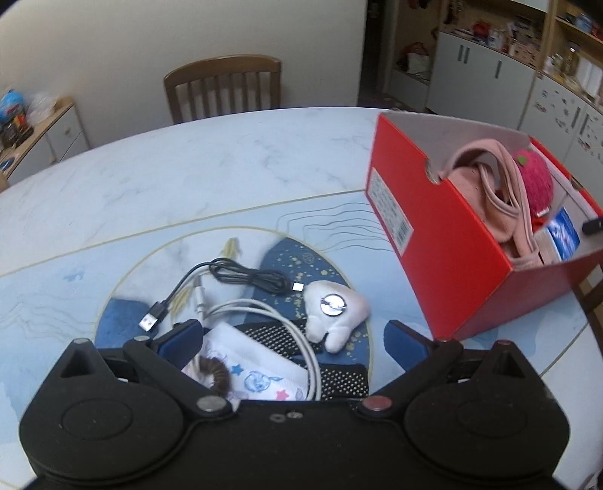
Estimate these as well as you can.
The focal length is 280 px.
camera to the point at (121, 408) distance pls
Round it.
2 inches
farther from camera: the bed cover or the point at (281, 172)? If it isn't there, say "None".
None
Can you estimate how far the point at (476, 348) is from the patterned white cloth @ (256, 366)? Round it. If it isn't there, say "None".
8 inches
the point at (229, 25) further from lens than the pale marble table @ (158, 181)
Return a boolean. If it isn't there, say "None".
true
